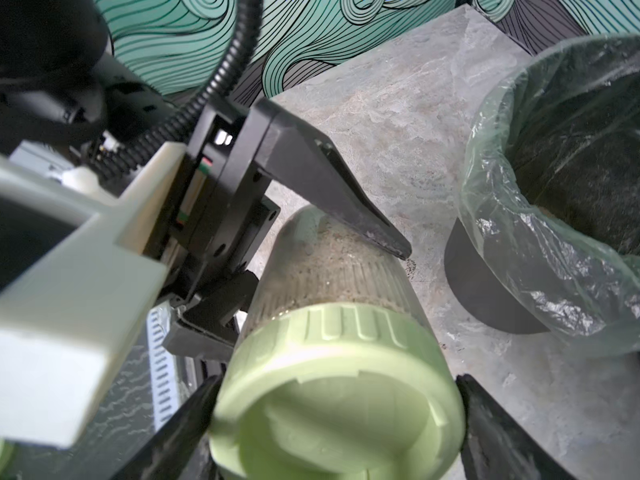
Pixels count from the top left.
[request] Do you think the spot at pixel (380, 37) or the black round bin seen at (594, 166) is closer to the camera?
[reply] black round bin seen at (594, 166)
